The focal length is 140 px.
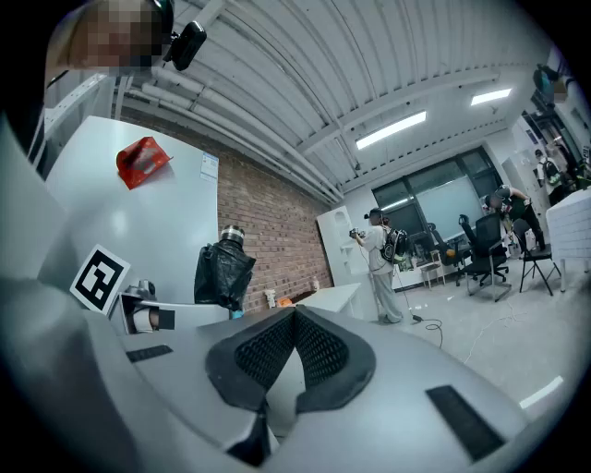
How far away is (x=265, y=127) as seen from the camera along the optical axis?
1258mm

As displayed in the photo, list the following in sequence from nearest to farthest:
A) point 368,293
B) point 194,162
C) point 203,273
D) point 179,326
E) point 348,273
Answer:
point 179,326, point 203,273, point 194,162, point 368,293, point 348,273

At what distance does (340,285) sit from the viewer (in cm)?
211.9

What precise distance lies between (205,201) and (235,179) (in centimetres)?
109.2

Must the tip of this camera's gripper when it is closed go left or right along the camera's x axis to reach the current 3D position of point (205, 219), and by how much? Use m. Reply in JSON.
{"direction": "left", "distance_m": 0.268}

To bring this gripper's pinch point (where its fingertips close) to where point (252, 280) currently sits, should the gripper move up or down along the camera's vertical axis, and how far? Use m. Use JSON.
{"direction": "down", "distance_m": 0.301}

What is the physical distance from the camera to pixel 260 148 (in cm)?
150.4

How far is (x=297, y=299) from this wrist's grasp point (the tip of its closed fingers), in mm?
1353

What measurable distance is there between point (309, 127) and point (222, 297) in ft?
7.678

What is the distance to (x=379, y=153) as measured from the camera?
242.3 cm

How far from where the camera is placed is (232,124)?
1093 mm

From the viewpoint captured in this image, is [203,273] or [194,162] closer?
[203,273]

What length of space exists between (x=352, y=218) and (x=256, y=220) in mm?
2523

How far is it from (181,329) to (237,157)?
177.3 centimetres

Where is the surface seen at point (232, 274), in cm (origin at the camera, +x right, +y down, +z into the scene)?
(-7.7, 4.4, 15.8)

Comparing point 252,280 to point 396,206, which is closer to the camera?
point 252,280

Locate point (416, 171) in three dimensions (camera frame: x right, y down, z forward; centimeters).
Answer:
(303.2, -168.3, 264.1)

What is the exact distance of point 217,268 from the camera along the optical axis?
14.6cm

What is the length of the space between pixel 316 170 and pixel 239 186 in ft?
4.383

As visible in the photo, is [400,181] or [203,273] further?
[400,181]

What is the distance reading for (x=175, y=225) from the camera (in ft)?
1.006

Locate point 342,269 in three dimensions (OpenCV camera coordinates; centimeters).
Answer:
(73.6, 48.6, 212.3)

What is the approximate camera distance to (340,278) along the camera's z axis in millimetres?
2132

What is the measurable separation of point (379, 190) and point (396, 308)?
286.9 centimetres

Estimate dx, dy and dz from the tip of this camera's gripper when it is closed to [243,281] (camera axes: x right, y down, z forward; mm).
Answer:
(-61, 2, 64)

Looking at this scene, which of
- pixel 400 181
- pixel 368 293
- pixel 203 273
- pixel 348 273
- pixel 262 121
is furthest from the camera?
pixel 400 181

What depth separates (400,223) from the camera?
2.852 metres
